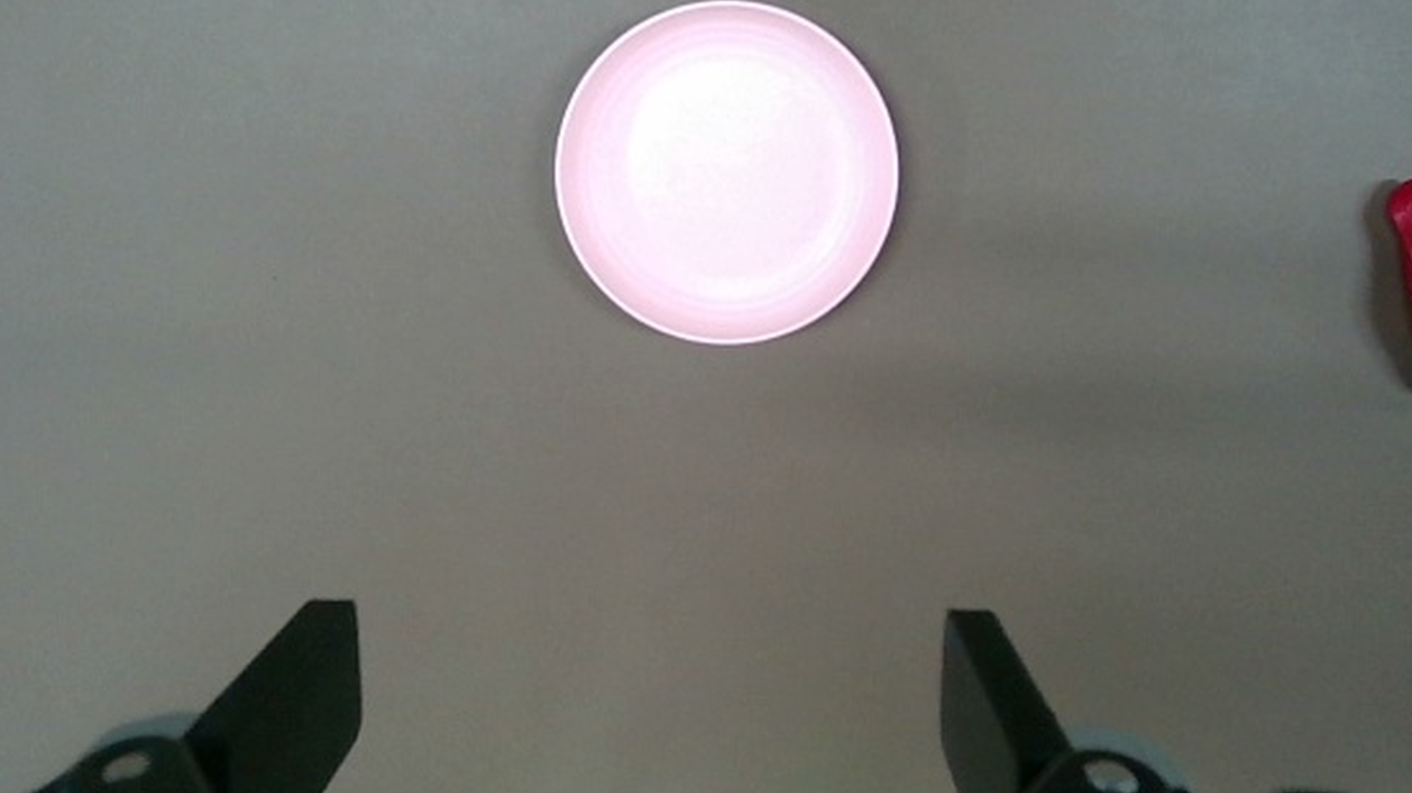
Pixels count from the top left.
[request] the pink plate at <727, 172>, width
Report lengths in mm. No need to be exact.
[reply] About 199 millimetres.
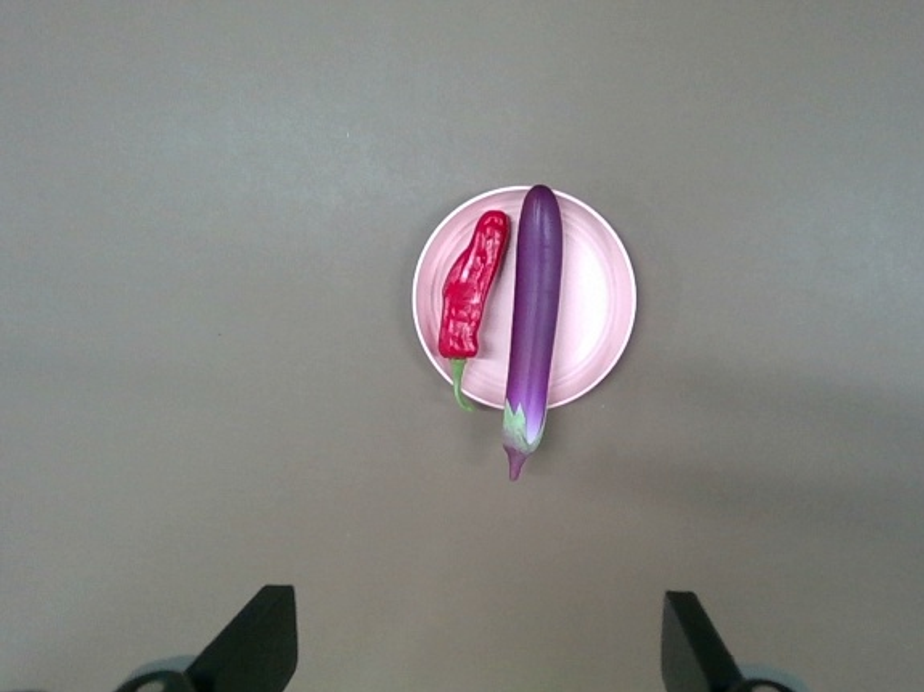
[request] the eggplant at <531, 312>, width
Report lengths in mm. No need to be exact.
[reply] About 37 millimetres.
